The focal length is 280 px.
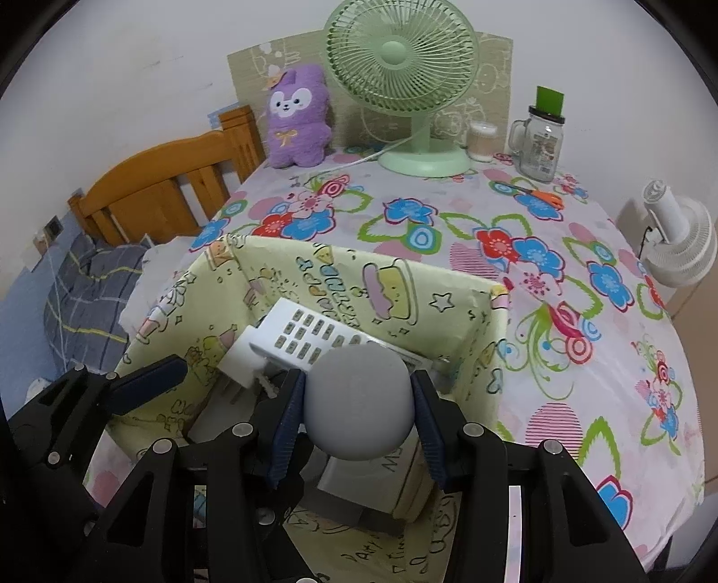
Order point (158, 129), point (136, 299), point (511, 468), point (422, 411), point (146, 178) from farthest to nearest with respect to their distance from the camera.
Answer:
point (146, 178) > point (158, 129) > point (136, 299) > point (422, 411) > point (511, 468)

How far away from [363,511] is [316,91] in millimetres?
593

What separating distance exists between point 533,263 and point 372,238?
192 mm

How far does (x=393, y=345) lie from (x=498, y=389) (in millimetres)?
97

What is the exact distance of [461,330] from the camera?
6.19 inches

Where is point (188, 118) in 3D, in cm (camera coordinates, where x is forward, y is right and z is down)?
(47.5, -42.1, -47.5)

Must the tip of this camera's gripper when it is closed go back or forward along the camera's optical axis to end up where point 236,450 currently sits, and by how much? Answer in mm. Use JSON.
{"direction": "back", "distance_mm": 63}

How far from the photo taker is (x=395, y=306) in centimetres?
16.5

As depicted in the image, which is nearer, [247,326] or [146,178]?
[247,326]

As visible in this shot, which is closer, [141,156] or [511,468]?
[511,468]

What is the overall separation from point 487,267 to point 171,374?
0.29 m

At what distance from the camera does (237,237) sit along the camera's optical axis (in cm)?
17.7

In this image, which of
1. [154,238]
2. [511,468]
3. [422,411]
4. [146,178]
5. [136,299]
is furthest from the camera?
[154,238]

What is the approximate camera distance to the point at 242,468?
0.206 ft

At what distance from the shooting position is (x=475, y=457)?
64 mm

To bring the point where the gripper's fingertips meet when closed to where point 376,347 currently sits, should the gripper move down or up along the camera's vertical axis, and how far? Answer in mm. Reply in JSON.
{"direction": "up", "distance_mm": 19}

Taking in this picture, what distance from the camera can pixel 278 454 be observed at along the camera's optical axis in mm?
73

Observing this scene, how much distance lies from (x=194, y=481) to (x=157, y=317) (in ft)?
0.40

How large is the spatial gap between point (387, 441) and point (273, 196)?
425mm

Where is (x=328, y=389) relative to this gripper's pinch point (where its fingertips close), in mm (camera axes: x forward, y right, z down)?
(-19, -13, -2)

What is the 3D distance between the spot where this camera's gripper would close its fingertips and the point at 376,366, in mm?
20

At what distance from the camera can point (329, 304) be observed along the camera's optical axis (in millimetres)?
187

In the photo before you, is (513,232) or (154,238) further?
(154,238)

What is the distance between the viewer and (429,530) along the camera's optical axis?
0.271ft

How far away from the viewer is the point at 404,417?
10.1 cm

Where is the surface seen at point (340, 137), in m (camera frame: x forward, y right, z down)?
(0.528, -0.036, -0.374)

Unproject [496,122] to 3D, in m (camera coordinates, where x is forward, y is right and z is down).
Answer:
(0.438, 0.300, -0.395)
